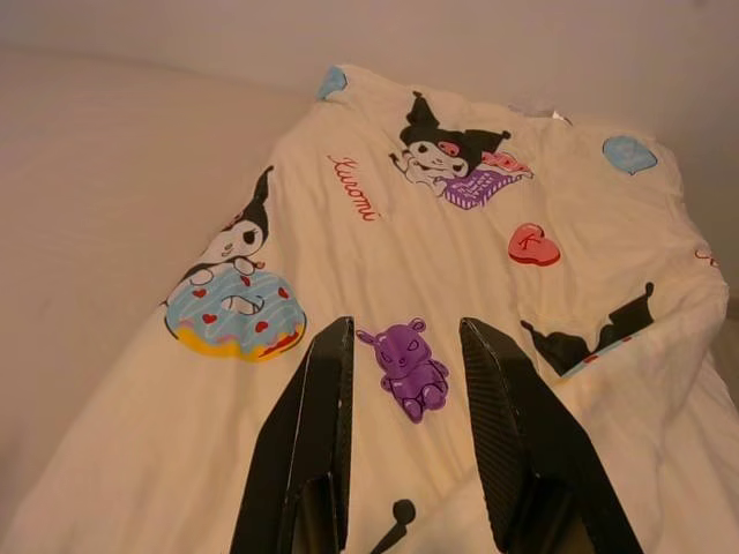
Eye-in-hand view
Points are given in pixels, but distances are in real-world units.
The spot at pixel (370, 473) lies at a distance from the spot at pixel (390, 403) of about 7.0 cm.
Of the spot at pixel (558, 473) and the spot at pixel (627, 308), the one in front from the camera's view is the spot at pixel (558, 473).
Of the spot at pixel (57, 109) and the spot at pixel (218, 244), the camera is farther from the spot at pixel (57, 109).
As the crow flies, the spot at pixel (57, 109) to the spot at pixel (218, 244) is 50.7 cm.
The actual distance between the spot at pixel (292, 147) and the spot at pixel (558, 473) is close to 70.0 cm.
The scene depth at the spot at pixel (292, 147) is 71.6 cm.
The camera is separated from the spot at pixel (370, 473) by 39.9 cm.
